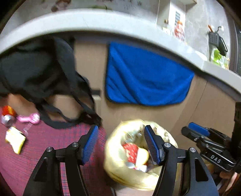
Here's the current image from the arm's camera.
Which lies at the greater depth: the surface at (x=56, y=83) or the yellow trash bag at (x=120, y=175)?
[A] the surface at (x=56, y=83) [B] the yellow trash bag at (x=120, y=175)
A
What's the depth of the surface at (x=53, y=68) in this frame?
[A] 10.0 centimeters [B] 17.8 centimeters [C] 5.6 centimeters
B
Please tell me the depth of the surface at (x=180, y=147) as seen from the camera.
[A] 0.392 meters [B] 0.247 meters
A
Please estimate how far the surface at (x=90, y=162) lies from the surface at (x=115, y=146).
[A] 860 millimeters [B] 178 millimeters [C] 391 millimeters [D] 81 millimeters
D
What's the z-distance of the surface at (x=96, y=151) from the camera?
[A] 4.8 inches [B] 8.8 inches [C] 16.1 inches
B
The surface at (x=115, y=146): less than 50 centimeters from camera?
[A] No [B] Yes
B
